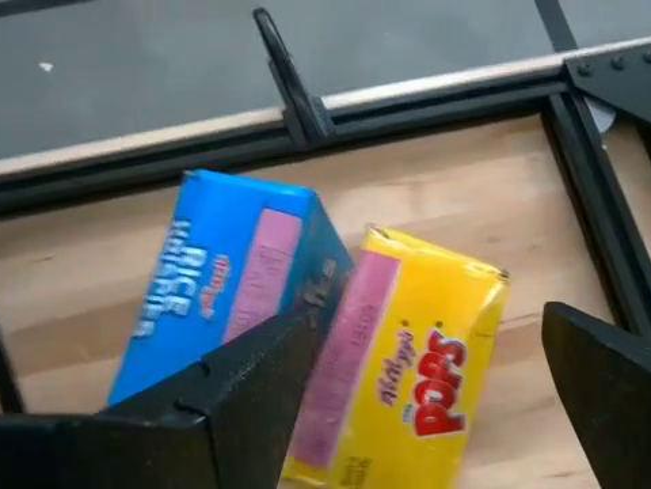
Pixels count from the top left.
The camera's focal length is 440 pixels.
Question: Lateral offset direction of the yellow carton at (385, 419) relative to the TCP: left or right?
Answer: Pretty sure it's left.

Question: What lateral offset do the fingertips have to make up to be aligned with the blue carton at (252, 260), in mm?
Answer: 48 millimetres left.

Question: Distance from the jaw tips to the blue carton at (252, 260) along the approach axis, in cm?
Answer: Roughly 1.5 centimetres ahead of the tips.

